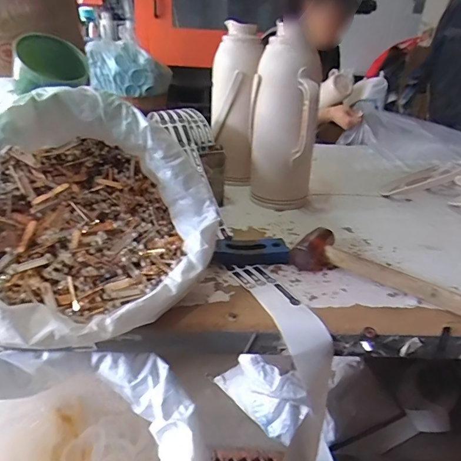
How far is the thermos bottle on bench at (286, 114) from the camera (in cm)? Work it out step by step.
Opposite edges: (293, 20), (276, 210)
Actual span: about 39.6 cm
Span in pixels = sqrt((293 - 276)^2 + (210 - 20)^2) = 191 px
Focal length: about 380 px
Distance from the camera = focal length * actual span / span in pixels = 380 * 39.6 / 191 = 78.8 cm
